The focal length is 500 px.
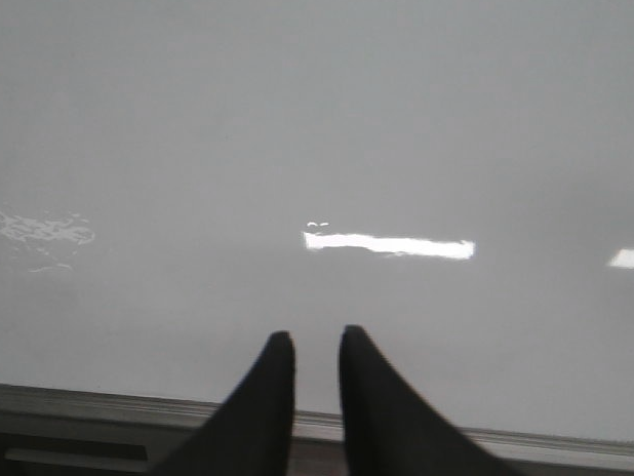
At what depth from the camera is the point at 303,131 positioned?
0.356 meters

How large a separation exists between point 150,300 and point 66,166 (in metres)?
0.115

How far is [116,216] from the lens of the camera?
0.364m

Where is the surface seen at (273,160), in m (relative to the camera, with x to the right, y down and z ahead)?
(-0.031, -0.055, 0.357)

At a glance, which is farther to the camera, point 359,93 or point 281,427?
point 359,93

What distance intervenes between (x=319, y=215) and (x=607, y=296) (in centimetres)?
20.2

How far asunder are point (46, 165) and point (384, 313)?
26.6cm

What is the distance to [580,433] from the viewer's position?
1.120ft

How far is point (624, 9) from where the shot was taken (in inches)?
13.42

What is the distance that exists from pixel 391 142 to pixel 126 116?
7.54 inches

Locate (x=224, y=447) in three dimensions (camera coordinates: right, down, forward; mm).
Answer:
(-13, 29, 70)

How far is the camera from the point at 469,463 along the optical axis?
6.5 cm

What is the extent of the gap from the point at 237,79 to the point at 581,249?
0.266 metres

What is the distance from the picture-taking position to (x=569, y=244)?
344 mm

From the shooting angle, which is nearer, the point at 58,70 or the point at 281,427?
the point at 281,427

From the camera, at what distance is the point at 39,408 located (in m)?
0.364

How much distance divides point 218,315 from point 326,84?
0.181 metres

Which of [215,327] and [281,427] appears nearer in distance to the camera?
[281,427]

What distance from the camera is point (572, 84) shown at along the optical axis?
344 millimetres

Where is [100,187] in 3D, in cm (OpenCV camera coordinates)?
(-15.7, -3.7, 36.6)

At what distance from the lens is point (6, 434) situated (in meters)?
0.448
